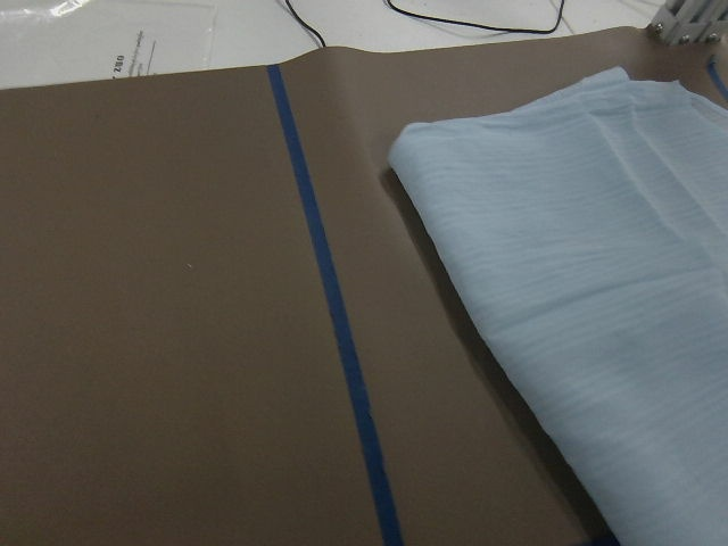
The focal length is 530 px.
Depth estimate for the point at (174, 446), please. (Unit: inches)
11.0in.

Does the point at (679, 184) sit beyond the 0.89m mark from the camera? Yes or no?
No.

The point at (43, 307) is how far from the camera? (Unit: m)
0.310m.

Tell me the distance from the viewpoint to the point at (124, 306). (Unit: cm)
31.6cm.

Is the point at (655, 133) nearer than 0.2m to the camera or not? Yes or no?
No.

